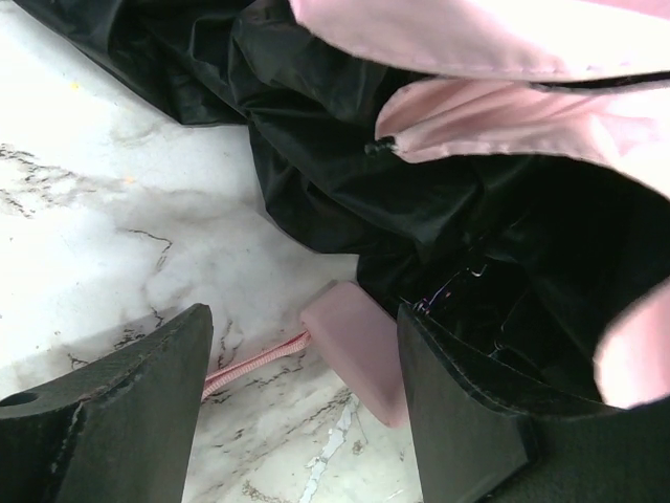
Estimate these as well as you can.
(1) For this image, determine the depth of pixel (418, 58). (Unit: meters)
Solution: Roughly 0.079 meters.
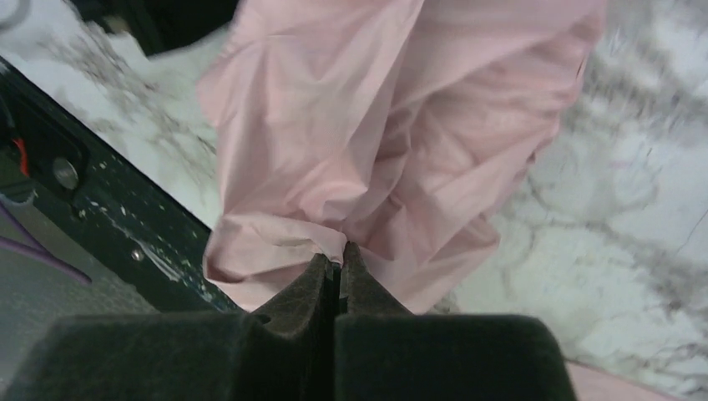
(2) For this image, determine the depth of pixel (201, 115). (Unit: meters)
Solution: Roughly 0.280 meters.
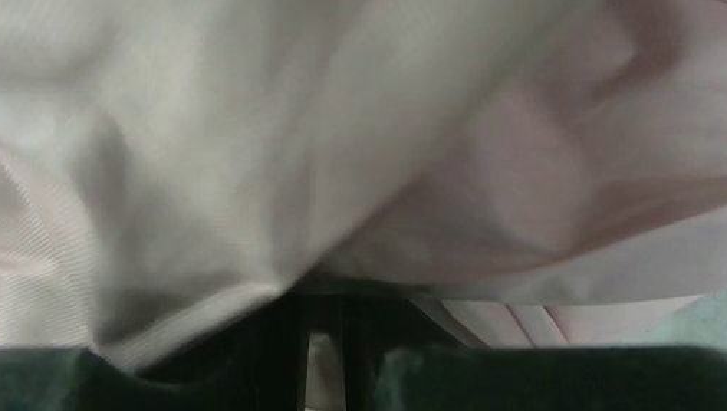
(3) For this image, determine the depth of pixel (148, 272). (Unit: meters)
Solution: Roughly 0.099 meters.
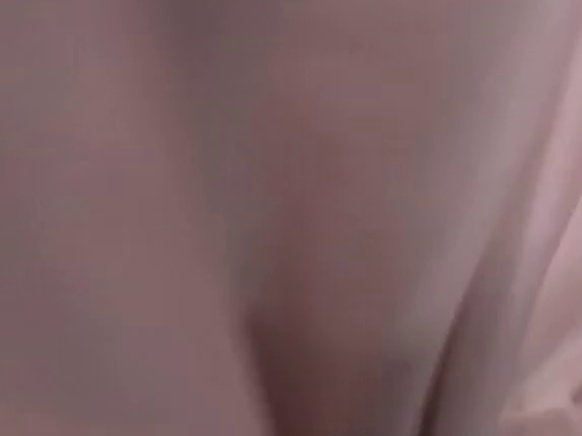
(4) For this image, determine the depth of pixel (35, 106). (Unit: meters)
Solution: Roughly 0.155 meters.
